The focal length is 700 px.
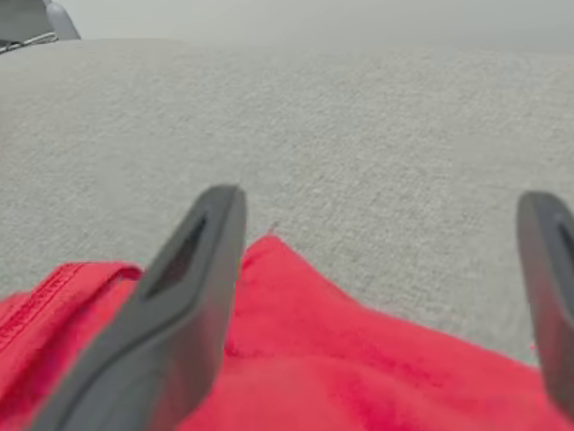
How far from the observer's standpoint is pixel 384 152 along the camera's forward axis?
1.002 ft

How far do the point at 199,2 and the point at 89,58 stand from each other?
38.6 centimetres

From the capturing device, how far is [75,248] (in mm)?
317

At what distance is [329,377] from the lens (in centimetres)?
17.3

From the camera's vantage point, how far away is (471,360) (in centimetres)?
18.3

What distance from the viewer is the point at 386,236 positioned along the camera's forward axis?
0.26m

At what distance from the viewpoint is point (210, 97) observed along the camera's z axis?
1.361 ft

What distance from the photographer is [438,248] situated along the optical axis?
24.3 centimetres

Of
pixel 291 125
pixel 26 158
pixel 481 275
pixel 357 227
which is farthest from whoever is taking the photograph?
pixel 26 158

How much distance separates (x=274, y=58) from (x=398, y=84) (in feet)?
0.38

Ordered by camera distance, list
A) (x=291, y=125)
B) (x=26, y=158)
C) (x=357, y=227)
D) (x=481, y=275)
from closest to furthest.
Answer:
(x=481, y=275)
(x=357, y=227)
(x=291, y=125)
(x=26, y=158)

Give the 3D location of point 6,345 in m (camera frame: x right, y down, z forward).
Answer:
(-0.075, 0.034, 0.200)

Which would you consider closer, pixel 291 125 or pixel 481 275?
pixel 481 275

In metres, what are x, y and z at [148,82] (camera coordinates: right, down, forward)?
(-0.089, -0.087, 0.461)

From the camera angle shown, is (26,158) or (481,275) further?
(26,158)

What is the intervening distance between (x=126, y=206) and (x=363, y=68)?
0.513 feet

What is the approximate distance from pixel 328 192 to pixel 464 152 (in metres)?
0.06

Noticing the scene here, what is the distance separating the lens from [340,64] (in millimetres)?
415

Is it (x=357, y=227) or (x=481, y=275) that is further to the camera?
(x=357, y=227)

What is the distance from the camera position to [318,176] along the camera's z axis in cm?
30.5

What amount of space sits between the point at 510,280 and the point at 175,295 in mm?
160

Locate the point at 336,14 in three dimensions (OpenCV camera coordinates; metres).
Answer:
(0.055, -0.230, 0.777)

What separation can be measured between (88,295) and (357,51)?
0.880 ft
